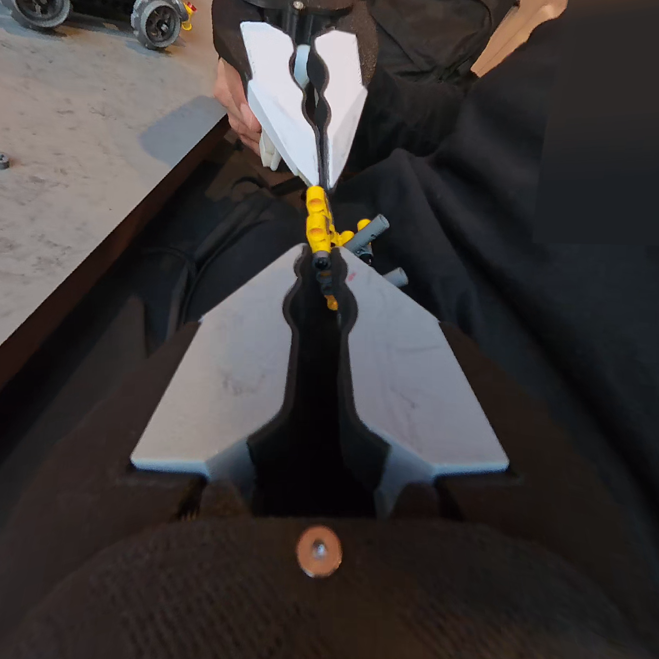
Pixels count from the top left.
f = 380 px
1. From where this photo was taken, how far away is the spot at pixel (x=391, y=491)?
The spot at pixel (x=391, y=491) appears at a camera distance of 0.076 m.
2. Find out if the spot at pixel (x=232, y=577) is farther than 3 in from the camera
No.
